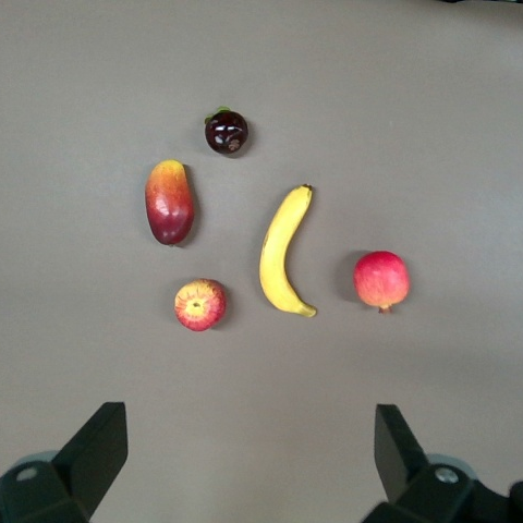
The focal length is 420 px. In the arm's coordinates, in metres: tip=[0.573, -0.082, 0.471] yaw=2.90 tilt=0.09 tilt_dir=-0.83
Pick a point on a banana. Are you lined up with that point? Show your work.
Banana: at (277, 288)
Going straight down, the gripper lands at: (294, 297)
Gap right in the picture ≈ -0.023 m
Gap up in the picture ≈ 0.015 m
Picture right, in the arm's axes = (cos(yaw), sin(yaw)) = (cos(2.90), sin(2.90)) = (-0.971, 0.239)
Picture up, in the arm's axes = (-sin(yaw), cos(yaw)) = (-0.239, -0.971)
Move = gap right * picture right + gap up * picture up = -0.023 * (-0.971, 0.239) + 0.015 * (-0.239, -0.971) = (0.019, -0.020) m
Goal = tip + move = (0.573, -0.082) + (0.019, -0.020) = (0.592, -0.102) m
Distance to move = sqrt(0.019^2 + (-0.020)^2) = 0.028 m
Lined up (within 0.02 m)? 0.028 >= 0.02, so no
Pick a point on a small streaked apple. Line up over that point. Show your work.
Small streaked apple: at (199, 300)
Going straight down, the gripper lands at: (294, 297)
Gap right in the picture ≈ -0.129 m
Gap up in the picture ≈ 0.001 m
Picture right, in the arm's axes = (cos(yaw), sin(yaw)) = (cos(2.90), sin(2.90)) = (-0.971, 0.239)
Picture up, in the arm's axes = (-sin(yaw), cos(yaw)) = (-0.239, -0.971)
Move = gap right * picture right + gap up * picture up = -0.129 * (-0.971, 0.239) + 0.001 * (-0.239, -0.971) = (0.125, -0.032) m
Goal = tip + move = (0.573, -0.082) + (0.125, -0.032) = (0.698, -0.114) m
Distance to move = sqrt(0.125^2 + (-0.032)^2) = 0.129 m
Lined up to begin with (within 0.02 m)? 0.129 >= 0.02, so no
